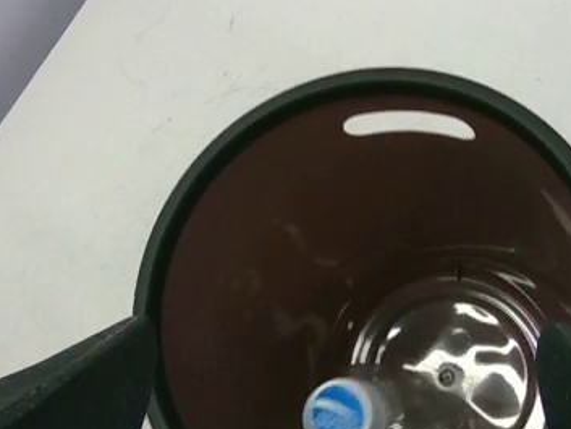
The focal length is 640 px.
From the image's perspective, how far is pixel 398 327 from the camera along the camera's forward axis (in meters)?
0.414

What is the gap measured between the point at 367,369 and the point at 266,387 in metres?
0.111

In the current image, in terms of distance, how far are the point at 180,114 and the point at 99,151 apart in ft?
0.301

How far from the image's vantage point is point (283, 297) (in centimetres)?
34.1

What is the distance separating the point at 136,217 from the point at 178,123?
0.326 ft

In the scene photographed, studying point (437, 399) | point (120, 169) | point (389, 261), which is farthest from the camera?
point (120, 169)

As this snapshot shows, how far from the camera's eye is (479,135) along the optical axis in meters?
0.276

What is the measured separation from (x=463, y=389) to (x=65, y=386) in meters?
0.338

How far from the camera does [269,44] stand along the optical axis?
2.060ft

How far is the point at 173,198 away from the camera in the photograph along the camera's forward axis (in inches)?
11.22

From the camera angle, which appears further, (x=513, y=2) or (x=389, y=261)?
(x=513, y=2)

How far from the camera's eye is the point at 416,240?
360 mm

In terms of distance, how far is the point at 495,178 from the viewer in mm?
290

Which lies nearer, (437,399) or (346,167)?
(346,167)

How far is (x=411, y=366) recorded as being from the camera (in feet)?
1.345

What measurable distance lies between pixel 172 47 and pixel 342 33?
181mm

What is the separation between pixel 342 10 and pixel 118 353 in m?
0.536

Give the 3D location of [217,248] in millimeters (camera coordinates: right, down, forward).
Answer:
(-31, 16, 301)

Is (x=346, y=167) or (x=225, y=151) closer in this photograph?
(x=225, y=151)

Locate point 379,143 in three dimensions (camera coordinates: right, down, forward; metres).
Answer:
(0.045, -0.034, 0.304)

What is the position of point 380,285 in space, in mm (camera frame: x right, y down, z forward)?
(59, 44, 389)

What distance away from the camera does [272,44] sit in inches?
24.66

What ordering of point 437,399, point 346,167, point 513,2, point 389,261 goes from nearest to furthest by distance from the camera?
point 346,167, point 389,261, point 437,399, point 513,2
